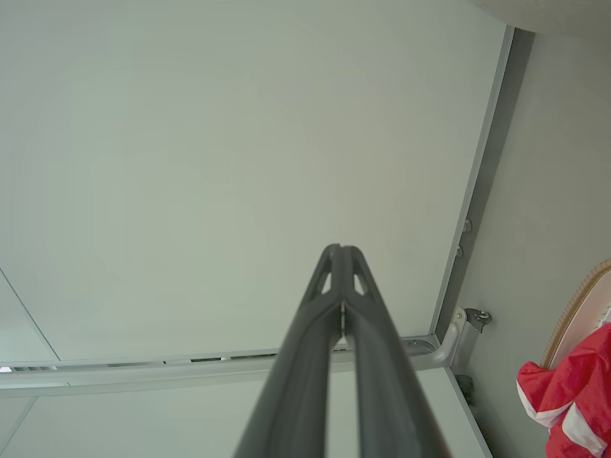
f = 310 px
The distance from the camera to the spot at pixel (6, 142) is 66 centimetres.
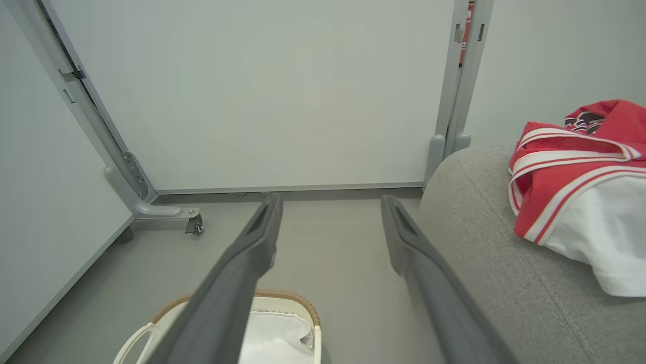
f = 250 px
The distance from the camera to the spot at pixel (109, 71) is 65 centimetres.
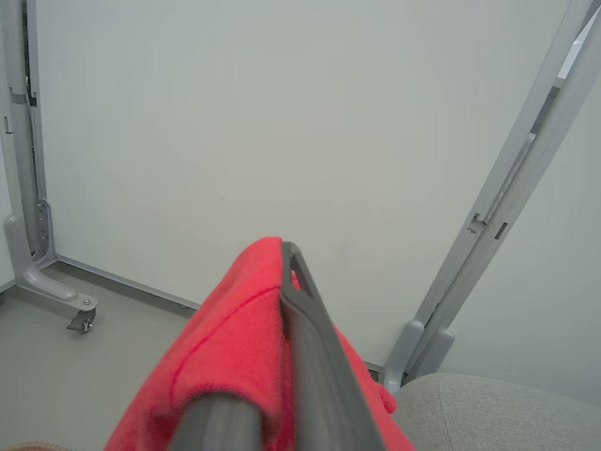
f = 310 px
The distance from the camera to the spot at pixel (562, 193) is 58 centimetres.
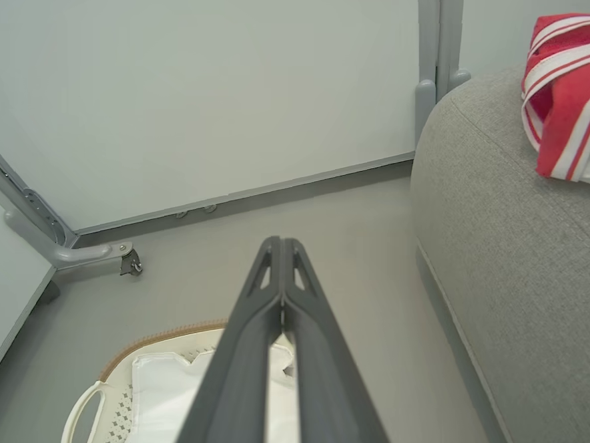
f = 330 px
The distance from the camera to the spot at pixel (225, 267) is 74 centimetres.
